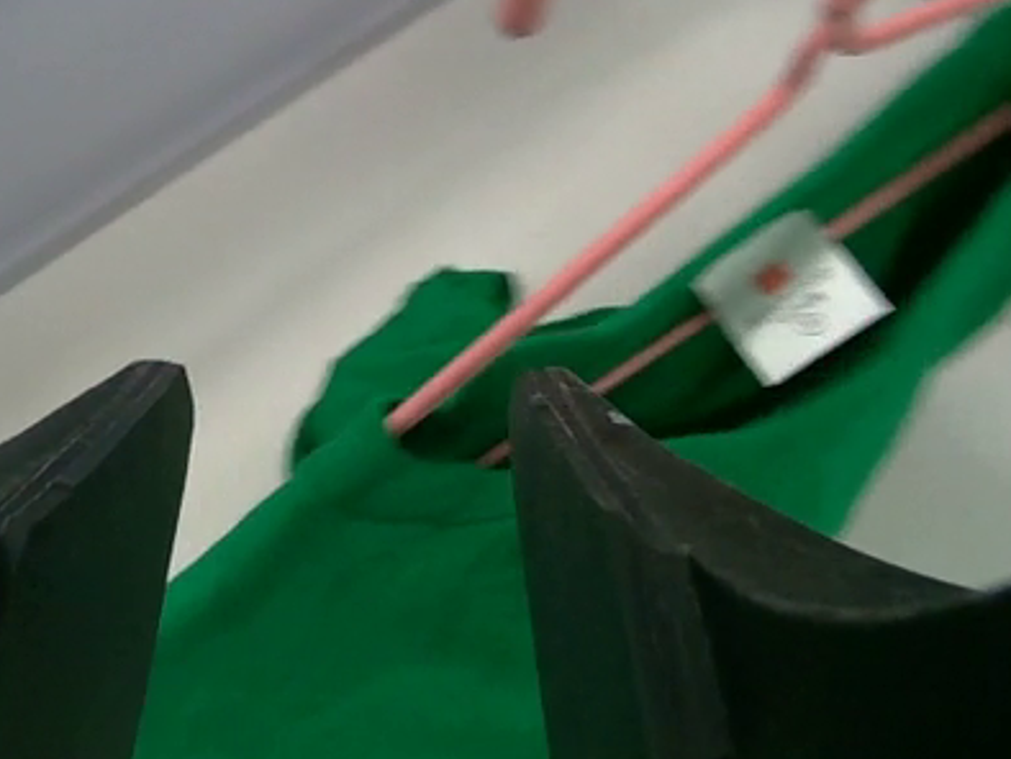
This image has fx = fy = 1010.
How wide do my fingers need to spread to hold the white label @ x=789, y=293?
Roughly 3.2 cm.

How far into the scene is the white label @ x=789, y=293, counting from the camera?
The camera is 23.1 cm from the white label @ x=789, y=293.

